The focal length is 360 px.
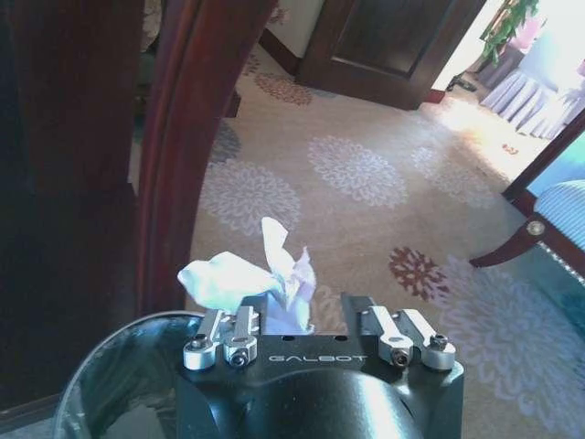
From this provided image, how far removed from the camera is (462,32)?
191.1 centimetres

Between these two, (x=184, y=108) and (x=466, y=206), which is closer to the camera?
(x=184, y=108)

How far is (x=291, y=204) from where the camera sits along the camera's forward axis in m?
1.112

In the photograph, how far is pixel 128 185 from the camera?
83.0 cm

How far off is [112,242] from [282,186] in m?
0.579

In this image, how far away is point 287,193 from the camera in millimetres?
1144

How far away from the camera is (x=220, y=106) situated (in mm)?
353

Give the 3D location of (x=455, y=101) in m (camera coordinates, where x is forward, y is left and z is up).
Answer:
(2.739, -1.287, 0.928)

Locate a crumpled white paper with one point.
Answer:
(233,279)

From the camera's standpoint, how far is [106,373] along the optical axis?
397 millimetres

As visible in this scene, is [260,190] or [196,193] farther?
[260,190]

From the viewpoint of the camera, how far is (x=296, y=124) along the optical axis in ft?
4.901

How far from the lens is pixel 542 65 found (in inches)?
107.04

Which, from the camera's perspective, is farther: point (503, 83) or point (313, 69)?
point (503, 83)

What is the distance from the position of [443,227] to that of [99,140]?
3.863ft

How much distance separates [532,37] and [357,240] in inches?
117.38

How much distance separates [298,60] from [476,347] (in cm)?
151.3

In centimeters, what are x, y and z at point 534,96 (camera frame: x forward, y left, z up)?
(280.1, -194.0, 98.8)
